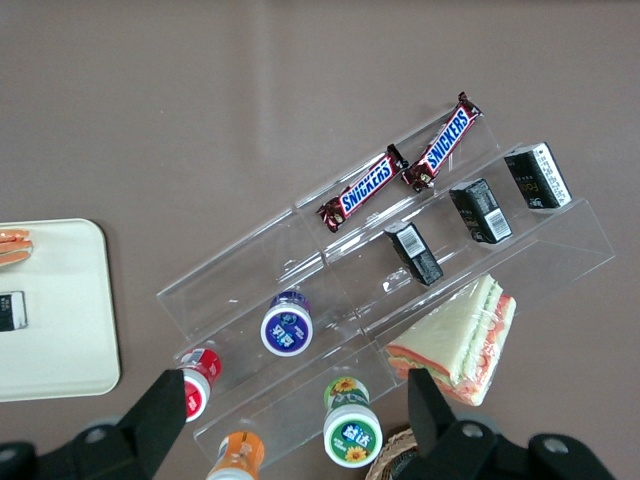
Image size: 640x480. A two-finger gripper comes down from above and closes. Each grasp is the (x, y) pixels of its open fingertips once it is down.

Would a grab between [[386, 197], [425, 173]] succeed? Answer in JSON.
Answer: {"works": false, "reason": "misses"}

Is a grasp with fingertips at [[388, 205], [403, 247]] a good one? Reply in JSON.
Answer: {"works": false, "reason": "finger_hits_object"}

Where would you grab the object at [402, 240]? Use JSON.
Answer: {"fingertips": [[393, 262], [428, 239]]}

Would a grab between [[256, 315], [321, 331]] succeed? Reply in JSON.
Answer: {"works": true}

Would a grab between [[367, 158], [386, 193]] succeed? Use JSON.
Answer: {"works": true}

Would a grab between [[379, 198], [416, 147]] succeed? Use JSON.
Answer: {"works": false, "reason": "slips"}

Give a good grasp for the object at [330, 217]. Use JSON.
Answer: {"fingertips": [[383, 144], [419, 196]]}

